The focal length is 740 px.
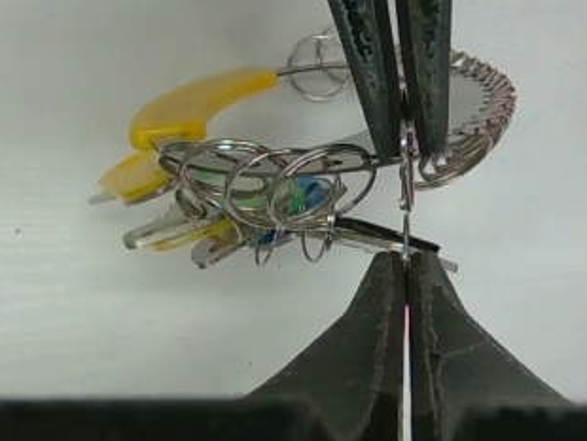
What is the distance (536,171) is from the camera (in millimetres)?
299

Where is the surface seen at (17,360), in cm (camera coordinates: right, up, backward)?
(-7.9, -4.0, -23.3)

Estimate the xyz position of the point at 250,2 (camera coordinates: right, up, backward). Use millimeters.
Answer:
(-14, 73, -248)

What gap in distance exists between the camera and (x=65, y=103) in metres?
0.231

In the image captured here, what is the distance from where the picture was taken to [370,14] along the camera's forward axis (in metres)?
0.111

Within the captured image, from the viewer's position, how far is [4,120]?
0.226 metres

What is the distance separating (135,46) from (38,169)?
0.047 m

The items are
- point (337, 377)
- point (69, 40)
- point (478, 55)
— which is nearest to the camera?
point (337, 377)

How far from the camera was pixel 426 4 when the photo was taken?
0.108 m

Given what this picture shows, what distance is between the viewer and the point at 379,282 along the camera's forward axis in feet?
0.403

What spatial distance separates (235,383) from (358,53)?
0.545 ft

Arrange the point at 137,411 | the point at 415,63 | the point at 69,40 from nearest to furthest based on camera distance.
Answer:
the point at 137,411
the point at 415,63
the point at 69,40

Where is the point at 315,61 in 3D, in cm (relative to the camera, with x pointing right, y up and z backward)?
(0.8, 5.5, -25.8)

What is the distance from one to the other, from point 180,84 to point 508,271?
0.150 m

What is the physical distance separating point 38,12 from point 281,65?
2.96 inches

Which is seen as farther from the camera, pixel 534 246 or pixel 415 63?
pixel 534 246

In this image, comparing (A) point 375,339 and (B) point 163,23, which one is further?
(B) point 163,23

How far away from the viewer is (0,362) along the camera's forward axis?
0.232 meters

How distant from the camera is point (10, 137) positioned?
0.227 meters

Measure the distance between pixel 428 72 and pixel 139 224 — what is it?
143 mm

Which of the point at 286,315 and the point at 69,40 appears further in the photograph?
the point at 286,315

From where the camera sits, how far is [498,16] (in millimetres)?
285

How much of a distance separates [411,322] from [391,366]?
1.8 cm
